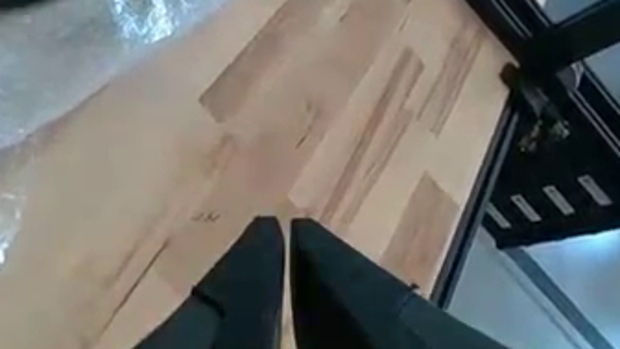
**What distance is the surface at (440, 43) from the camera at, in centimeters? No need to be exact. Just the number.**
57

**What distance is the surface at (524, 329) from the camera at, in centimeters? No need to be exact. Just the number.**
176

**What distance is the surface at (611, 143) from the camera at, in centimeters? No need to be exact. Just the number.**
66

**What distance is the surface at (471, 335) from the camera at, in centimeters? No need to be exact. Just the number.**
7

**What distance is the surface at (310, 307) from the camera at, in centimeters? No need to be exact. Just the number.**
9

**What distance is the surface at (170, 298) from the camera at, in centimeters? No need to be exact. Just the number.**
33

